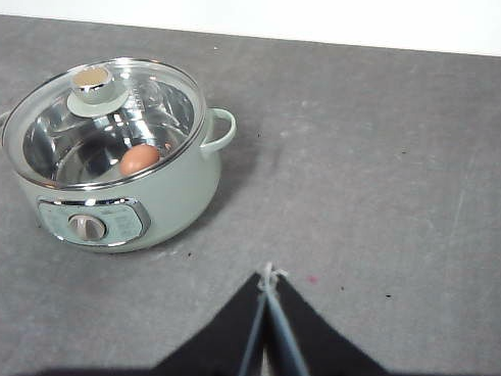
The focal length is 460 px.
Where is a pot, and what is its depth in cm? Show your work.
Position in the image: (110, 196)
Endpoints: (33, 207), (204, 98)
Apparent size = sqrt((204 - 33)^2 + (207 - 98)^2) = 203 px
True size: about 23.0 cm
Depth = focal length * true size / apparent size = 460 * 23.0 / 203 = 52.1 cm
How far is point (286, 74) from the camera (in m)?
0.813
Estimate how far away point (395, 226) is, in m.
0.585
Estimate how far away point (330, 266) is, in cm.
55.3
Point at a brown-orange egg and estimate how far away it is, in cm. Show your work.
Position in the image: (139, 158)
Endpoints: (120, 166), (156, 150)
Apparent size = sqrt((156 - 120)^2 + (166 - 150)^2) = 39 px
True size: about 5.0 cm
Depth = focal length * true size / apparent size = 460 * 5.0 / 39 = 59.0 cm
